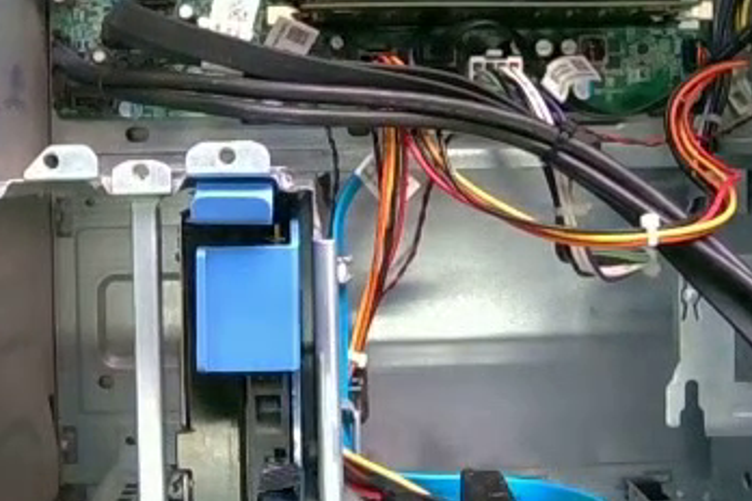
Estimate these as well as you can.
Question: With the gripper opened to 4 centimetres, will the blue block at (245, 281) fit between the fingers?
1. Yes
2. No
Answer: 1.

